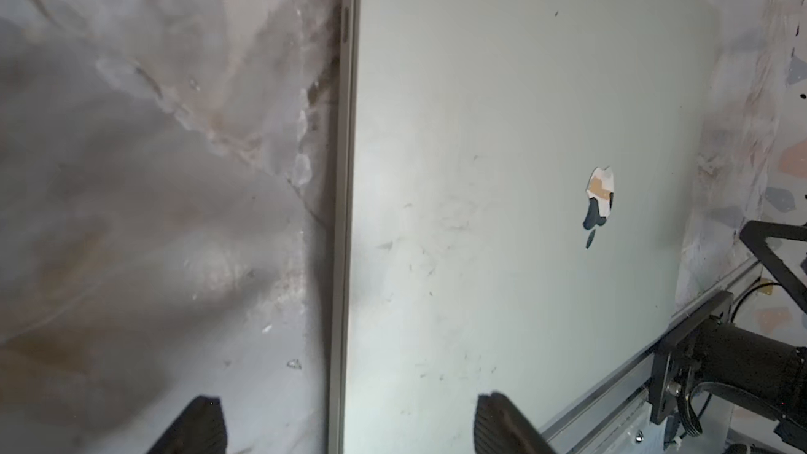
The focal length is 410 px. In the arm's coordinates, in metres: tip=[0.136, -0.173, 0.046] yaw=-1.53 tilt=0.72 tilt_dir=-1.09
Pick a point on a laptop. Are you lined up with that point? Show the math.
Laptop: pixel (530, 55)
Going straight down, the gripper lands at: (280, 348)
Error right in the picture ≈ 0.110 m
Error up in the picture ≈ 0.083 m
Picture right, in the arm's axes = (cos(yaw), sin(yaw)) = (cos(-1.53), sin(-1.53)) = (0.041, -0.999)
Picture up, in the arm's axes = (-sin(yaw), cos(yaw)) = (0.999, 0.041)
Move = error right * picture right + error up * picture up = 0.110 * (0.041, -0.999) + 0.083 * (0.999, 0.041) = (0.087, -0.106) m
Goal = tip + move = (0.136, -0.173) + (0.087, -0.106) = (0.223, -0.279) m
Length of the move = sqrt(0.087^2 + (-0.106)^2) = 0.137 m
Lined up (within 0.02 m)? 0.137 >= 0.02, so no
